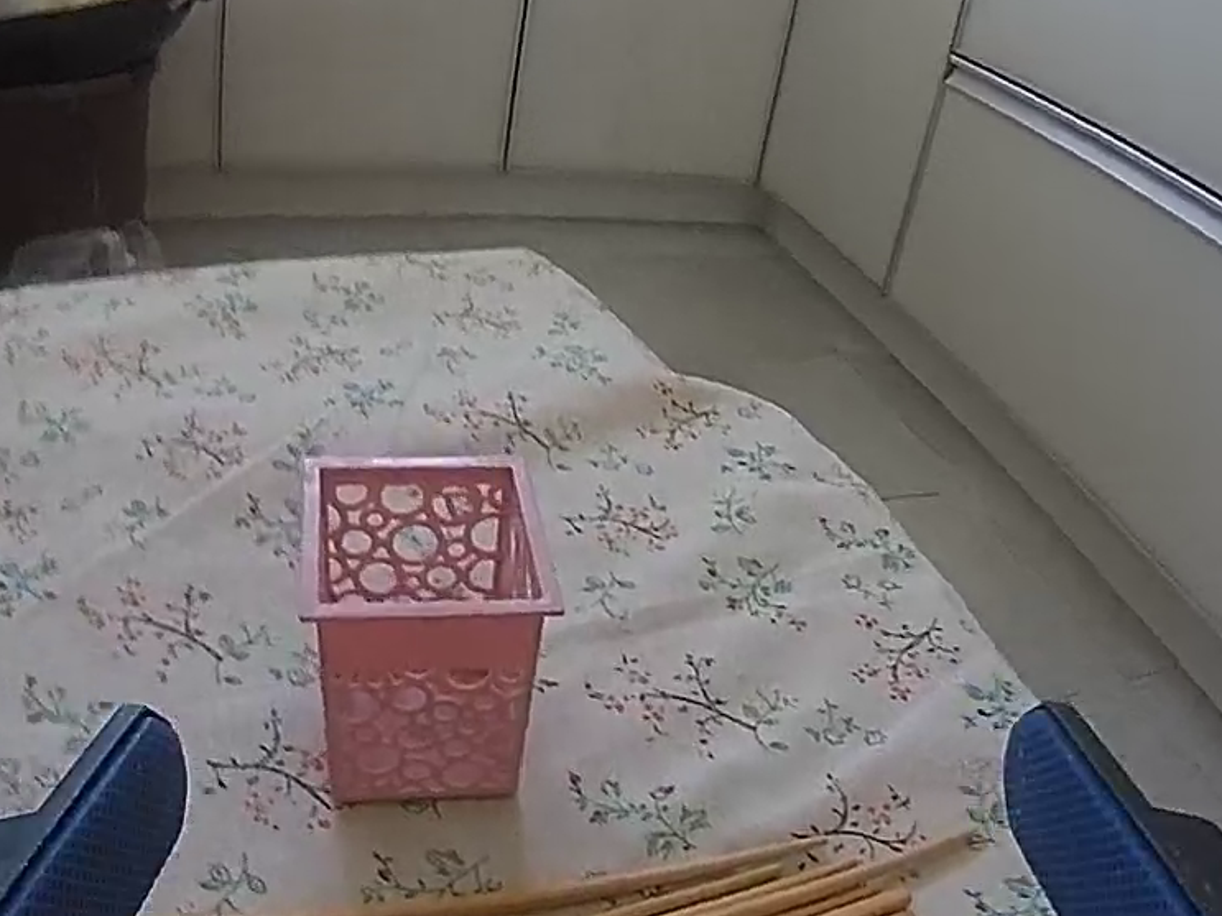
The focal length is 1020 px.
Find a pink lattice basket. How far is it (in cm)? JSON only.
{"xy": [458, 684], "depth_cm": 31.4}
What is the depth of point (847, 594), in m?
0.479
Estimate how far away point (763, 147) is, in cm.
153.2
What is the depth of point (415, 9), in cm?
125.1
